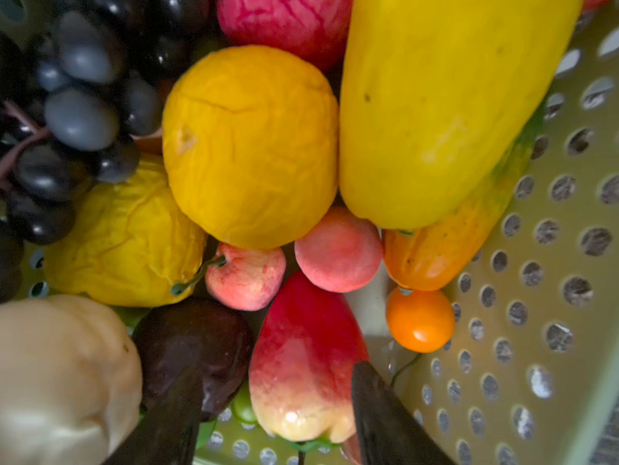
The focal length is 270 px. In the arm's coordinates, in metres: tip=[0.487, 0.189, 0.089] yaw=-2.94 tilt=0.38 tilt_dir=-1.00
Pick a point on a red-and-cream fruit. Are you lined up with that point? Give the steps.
Red-and-cream fruit: at (304, 351)
Spot straight below the gripper: (281, 347)
Gap right in the picture ≈ 0.009 m
Gap up in the picture ≈ 0.000 m
Picture right, in the arm's axes = (cos(yaw), sin(yaw)) = (cos(-2.94), sin(-2.94)) = (-0.980, -0.200)
Picture up, in the arm's axes = (-sin(yaw), cos(yaw)) = (0.200, -0.980)
Move = gap right · picture right + gap up · picture up = 0.009 · (-0.980, -0.200) + 0.000 · (0.200, -0.980) = (-0.009, -0.002) m
Target = tip + move = (0.487, 0.189) + (-0.009, -0.002) = (0.478, 0.187) m
Distance to move = √((-0.009)² + (-0.002)²) = 0.009 m
Lined up (within 0.02 m)? 0.009 < 0.02, so yes
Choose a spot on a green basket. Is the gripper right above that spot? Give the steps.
Green basket: at (555, 237)
Spot straight below the gripper: (281, 347)
Gap right in the picture ≈ 0.096 m
Gap up in the picture ≈ 0.047 m
Picture right, in the arm's axes = (cos(yaw), sin(yaw)) = (cos(-2.94), sin(-2.94)) = (-0.980, -0.200)
Picture up, in the arm's axes = (-sin(yaw), cos(yaw)) = (0.200, -0.980)
Move = gap right · picture right + gap up · picture up = 0.096 · (-0.980, -0.200) + 0.047 · (0.200, -0.980) = (-0.085, -0.065) m
Target = tip + move = (0.487, 0.189) + (-0.085, -0.065) = (0.402, 0.124) m
Distance to move = √((-0.085)² + (-0.065)²) = 0.107 m
Lined up (within 0.02 m)? 0.107 ≥ 0.02, so no
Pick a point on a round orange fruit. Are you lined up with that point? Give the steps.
Round orange fruit: at (251, 147)
Spot straight below the gripper: (281, 347)
Gap right in the picture ≈ -0.007 m
Gap up in the picture ≈ 0.075 m
Picture right, in the arm's axes = (cos(yaw), sin(yaw)) = (cos(-2.94), sin(-2.94)) = (-0.980, -0.200)
Picture up, in the arm's axes = (-sin(yaw), cos(yaw)) = (0.200, -0.980)
Move = gap right · picture right + gap up · picture up = -0.007 · (-0.980, -0.200) + 0.075 · (0.200, -0.980) = (0.022, -0.072) m
Target = tip + move = (0.487, 0.189) + (0.022, -0.072) = (0.509, 0.117) m
Distance to move = √(0.022² + (-0.072)²) = 0.075 m
Lined up (within 0.02 m)? 0.075 ≥ 0.02, so no
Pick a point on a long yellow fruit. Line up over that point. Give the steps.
Long yellow fruit: at (433, 94)
Spot straight below the gripper: (281, 347)
Gap right in the picture ≈ 0.041 m
Gap up in the picture ≈ 0.084 m
Picture right, in the arm's axes = (cos(yaw), sin(yaw)) = (cos(-2.94), sin(-2.94)) = (-0.980, -0.200)
Picture up, in the arm's axes = (-sin(yaw), cos(yaw)) = (0.200, -0.980)
Move = gap right · picture right + gap up · picture up = 0.041 · (-0.980, -0.200) + 0.084 · (0.200, -0.980) = (-0.023, -0.091) m
Target = tip + move = (0.487, 0.189) + (-0.023, -0.091) = (0.464, 0.098) m
Distance to move = √((-0.023)² + (-0.091)²) = 0.094 m
Lined up before moving (within 0.02 m)? 0.094 ≥ 0.02, so no
